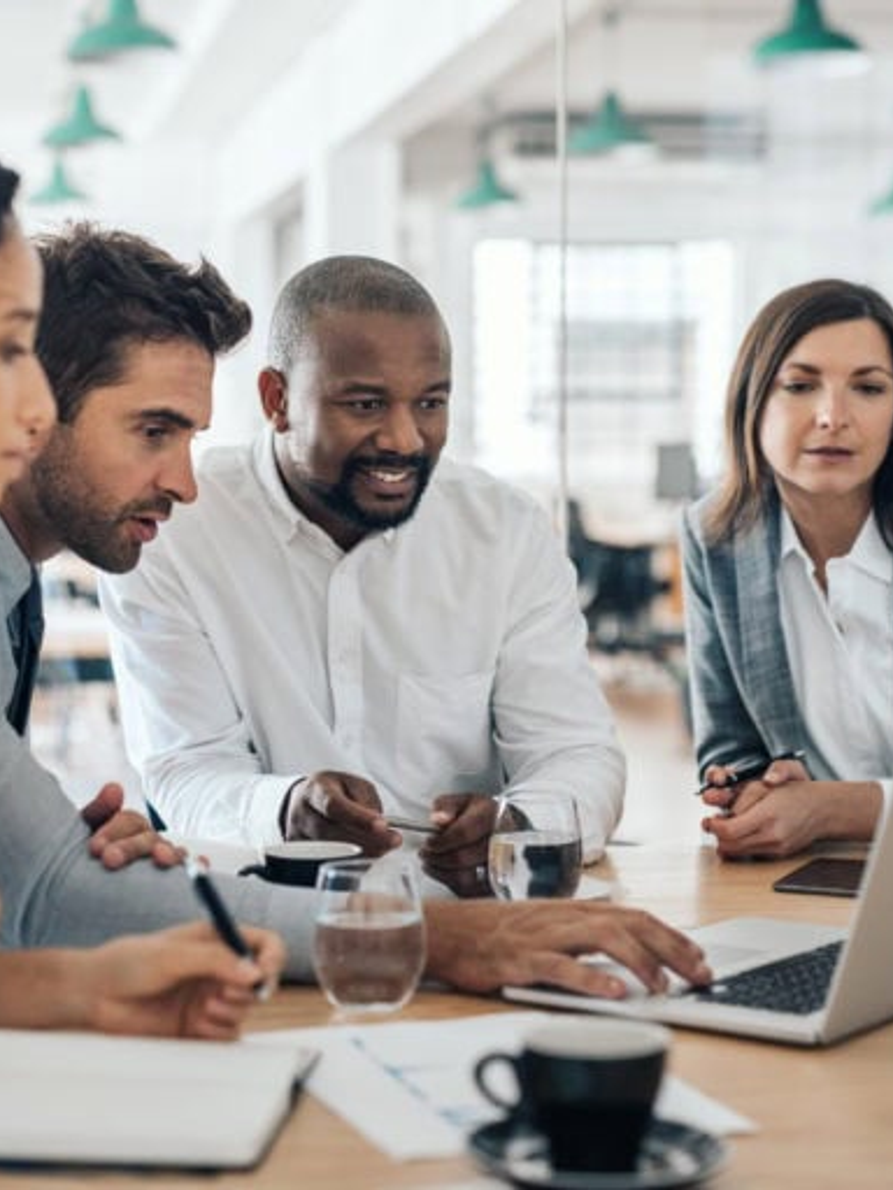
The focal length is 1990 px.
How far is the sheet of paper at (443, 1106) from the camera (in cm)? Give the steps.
Endpoints: (253, 1036), (753, 1128)
Actual size ≈ 32.0 cm
Size in the image = √((753 - 253)² + (1128 - 1036)²) = 508 px
Depth = focal length × actual size / size in the image = 1990 × 32.0 / 508 = 125.4 cm
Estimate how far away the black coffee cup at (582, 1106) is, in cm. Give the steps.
Endpoints: (471, 1075), (664, 1075)
Actual size ≈ 10.1 cm
Size in the image = 664 - 471 = 193 px
Depth = focal length × actual size / size in the image = 1990 × 10.1 / 193 = 104.1 cm
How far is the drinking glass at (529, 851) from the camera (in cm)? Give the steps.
Endpoints: (540, 788), (540, 900)
Actual size ≈ 9.2 cm
Size in the image = 900 - 788 = 112 px
Depth = focal length × actual size / size in the image = 1990 × 9.2 / 112 = 163.5 cm
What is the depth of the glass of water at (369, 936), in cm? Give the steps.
Endpoints: (369, 859), (369, 1016)
Actual size ≈ 11.1 cm
Size in the image = 1016 - 859 = 157 px
Depth = focal length × actual size / size in the image = 1990 × 11.1 / 157 = 140.7 cm
